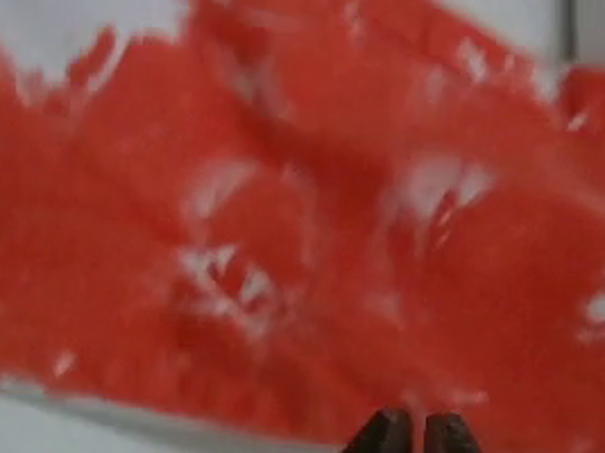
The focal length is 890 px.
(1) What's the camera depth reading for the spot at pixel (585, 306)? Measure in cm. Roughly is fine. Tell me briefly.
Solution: Roughly 24 cm from the viewpoint.
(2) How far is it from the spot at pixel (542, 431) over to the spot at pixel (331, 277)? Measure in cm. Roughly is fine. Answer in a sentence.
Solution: It's about 7 cm.
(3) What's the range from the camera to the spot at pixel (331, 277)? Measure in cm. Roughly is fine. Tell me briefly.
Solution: Somewhere near 25 cm.
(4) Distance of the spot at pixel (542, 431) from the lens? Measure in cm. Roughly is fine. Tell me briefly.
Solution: About 23 cm from the camera.
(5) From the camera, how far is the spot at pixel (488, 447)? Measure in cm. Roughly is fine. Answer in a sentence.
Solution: Its depth is about 23 cm.
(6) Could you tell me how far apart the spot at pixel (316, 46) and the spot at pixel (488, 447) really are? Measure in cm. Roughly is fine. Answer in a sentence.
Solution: The distance is about 13 cm.
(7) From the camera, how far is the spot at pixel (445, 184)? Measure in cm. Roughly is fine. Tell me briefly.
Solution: About 26 cm.
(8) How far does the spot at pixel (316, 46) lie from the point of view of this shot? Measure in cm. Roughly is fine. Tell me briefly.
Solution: Depth: 28 cm.
